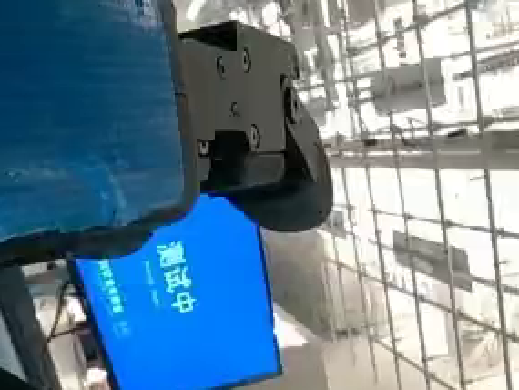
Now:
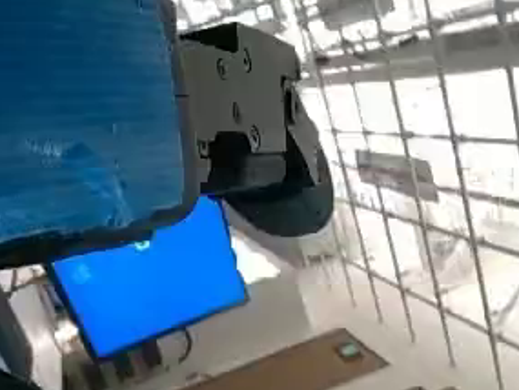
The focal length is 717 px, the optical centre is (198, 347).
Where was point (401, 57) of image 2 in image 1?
[448, 148]
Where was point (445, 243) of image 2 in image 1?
[474, 332]
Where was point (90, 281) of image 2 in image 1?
[128, 336]
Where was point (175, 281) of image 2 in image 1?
[213, 346]
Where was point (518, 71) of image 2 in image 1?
out of view
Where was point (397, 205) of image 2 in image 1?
[430, 290]
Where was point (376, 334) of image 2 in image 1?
out of view
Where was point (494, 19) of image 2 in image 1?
out of view
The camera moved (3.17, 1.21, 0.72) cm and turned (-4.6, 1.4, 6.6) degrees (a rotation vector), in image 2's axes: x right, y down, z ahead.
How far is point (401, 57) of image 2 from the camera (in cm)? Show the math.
In image 1: (448, 148)
Lens distortion: small
With the camera's turn undone = (448, 148) rotated by (4.6, -1.4, -6.6) degrees = (407, 59)
Parallax in x = 407 − 401 = 6 px, too small to triangulate
Estimated depth ≈ 389.2 cm
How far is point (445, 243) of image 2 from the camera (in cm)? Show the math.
In image 1: (474, 332)
Lens distortion: small
With the camera's turn undone = (474, 332) rotated by (4.6, -1.4, -6.6) degrees = (449, 244)
Parallax in x = 449 − 445 = 4 px, too small to triangulate
Estimated depth ≈ 420.4 cm
